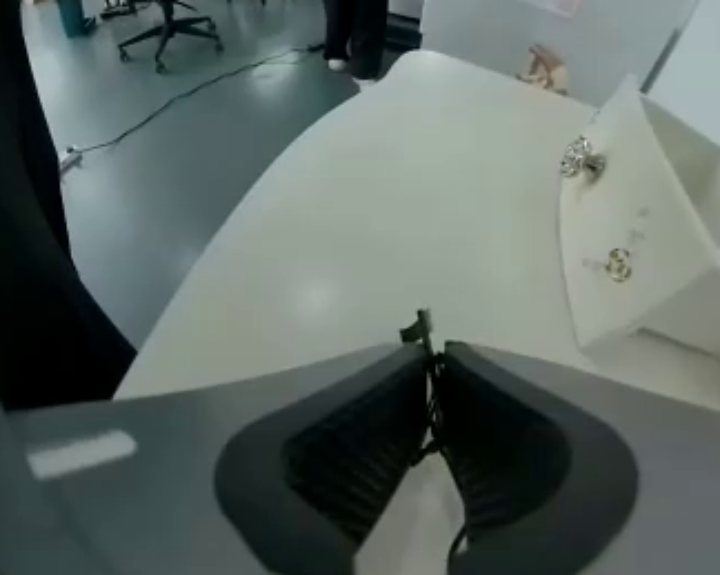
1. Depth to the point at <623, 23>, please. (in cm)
45.0 cm
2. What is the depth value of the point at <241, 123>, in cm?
146.3 cm
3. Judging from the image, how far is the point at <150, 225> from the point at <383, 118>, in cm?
123.4 cm
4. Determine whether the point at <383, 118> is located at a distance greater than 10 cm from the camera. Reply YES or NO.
YES
